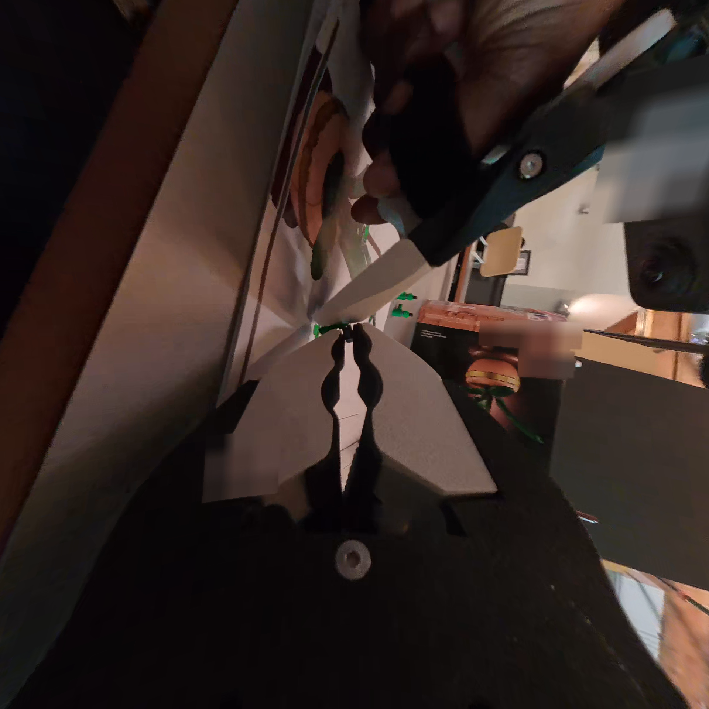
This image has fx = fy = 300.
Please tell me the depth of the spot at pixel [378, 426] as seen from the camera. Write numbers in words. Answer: Three inches
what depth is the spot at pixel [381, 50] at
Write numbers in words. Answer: Four inches
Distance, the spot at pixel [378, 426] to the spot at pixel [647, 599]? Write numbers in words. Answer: Two hundred six inches
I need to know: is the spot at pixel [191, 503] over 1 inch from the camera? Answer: Yep
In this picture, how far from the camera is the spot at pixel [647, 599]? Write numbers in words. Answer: One hundred twenty-eight inches
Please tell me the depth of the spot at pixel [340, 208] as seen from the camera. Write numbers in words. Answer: Six inches
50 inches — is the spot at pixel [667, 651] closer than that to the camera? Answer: Nope
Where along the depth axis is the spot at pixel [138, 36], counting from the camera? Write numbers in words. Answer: Four inches
